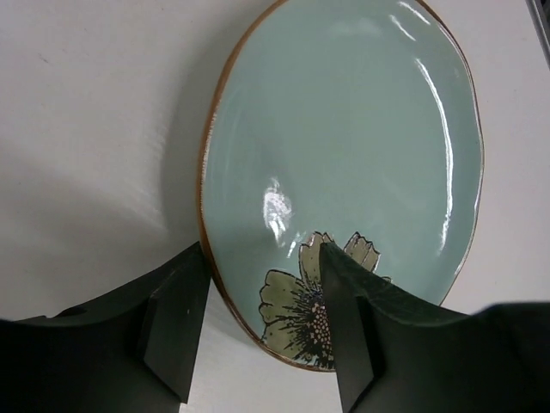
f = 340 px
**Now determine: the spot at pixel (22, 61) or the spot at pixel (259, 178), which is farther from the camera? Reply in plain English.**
The spot at pixel (259, 178) is further.

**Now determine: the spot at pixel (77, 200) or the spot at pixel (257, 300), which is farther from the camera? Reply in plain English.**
The spot at pixel (257, 300) is further.

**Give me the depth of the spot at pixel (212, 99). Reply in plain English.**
It's roughly 142 millimeters from the lens.

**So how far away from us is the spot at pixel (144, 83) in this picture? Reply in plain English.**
129 millimeters.

